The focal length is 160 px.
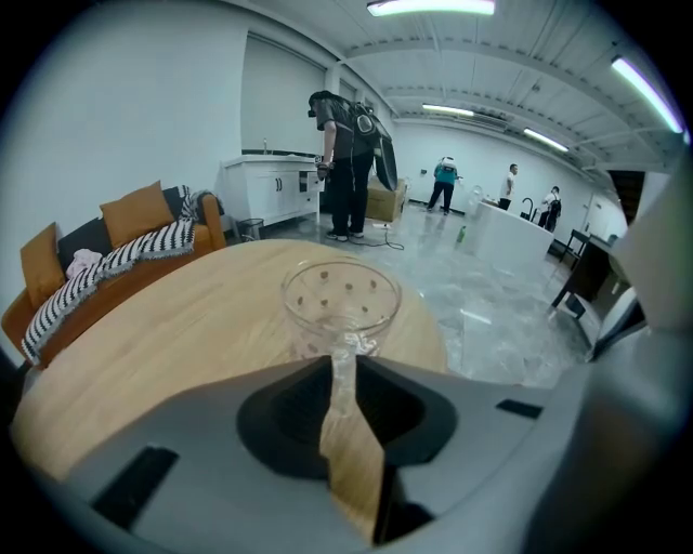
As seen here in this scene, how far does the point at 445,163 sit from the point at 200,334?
4.687m

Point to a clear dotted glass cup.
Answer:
[341,300]

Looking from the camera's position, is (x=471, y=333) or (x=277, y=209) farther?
(x=277, y=209)

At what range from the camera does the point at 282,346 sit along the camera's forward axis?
16.3cm

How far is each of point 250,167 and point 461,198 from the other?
5305mm

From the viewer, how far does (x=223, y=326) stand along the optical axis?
173mm

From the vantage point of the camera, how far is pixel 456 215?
12.195ft

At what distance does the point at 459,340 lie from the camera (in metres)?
0.679

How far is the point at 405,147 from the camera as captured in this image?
403.3cm

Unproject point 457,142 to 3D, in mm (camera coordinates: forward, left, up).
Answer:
(3216, -3144, 3764)

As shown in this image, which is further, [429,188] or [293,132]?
[429,188]

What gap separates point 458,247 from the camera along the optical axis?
1741mm

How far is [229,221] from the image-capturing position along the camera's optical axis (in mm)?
1482

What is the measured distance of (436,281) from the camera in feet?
3.586

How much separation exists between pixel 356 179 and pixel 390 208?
1136 millimetres

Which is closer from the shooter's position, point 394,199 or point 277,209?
point 277,209

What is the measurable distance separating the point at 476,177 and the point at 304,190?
484.3 cm

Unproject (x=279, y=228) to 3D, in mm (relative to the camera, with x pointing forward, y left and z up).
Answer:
(1866, 781, 590)
